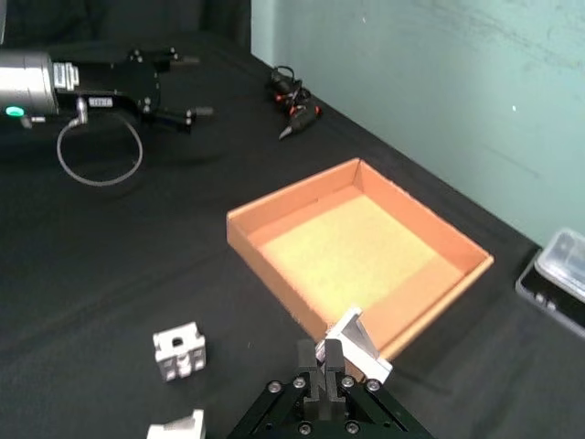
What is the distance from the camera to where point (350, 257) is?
0.398 m

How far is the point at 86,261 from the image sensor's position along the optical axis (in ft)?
1.144

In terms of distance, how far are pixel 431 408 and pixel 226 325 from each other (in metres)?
0.187

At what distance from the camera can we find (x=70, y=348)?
288 mm

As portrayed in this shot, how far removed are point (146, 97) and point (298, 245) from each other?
22.2cm

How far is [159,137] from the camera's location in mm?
509

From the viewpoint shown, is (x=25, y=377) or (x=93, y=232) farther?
(x=93, y=232)

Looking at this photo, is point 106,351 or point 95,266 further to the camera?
point 95,266

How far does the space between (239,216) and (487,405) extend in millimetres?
283

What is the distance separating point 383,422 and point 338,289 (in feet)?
0.815

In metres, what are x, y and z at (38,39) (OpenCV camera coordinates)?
(-0.528, -0.377, 0.745)

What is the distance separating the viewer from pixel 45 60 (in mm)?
340

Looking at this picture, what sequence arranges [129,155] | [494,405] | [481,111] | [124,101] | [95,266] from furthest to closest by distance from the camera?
[481,111] → [129,155] → [124,101] → [95,266] → [494,405]

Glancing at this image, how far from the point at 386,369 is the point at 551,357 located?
270mm

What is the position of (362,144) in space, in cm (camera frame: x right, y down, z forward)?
(11.2, -12.0, 57.3)

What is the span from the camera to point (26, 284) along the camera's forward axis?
12.67 inches

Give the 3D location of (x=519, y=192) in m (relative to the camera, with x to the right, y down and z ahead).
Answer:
(0.457, -0.056, 0.717)

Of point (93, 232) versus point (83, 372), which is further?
point (93, 232)

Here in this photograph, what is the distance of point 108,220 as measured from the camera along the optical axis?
388mm

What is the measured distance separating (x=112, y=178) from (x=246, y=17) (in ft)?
2.558

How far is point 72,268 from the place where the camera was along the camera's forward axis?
13.41 inches

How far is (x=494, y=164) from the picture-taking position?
734mm

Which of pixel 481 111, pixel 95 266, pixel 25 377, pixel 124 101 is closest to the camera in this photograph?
pixel 25 377
